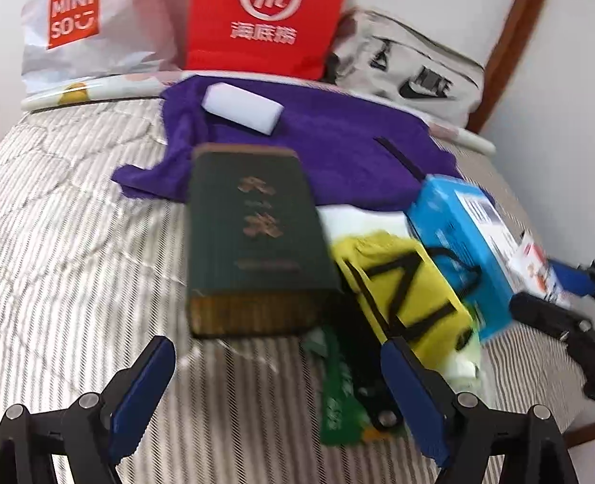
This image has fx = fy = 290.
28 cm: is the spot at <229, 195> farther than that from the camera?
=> no
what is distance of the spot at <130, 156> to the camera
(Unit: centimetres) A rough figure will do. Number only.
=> 26
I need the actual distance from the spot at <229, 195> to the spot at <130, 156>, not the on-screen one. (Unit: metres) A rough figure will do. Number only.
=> 0.17
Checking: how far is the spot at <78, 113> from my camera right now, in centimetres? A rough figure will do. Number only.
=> 29
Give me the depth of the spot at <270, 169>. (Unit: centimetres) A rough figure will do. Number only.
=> 19
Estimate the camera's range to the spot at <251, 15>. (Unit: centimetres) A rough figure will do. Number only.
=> 34
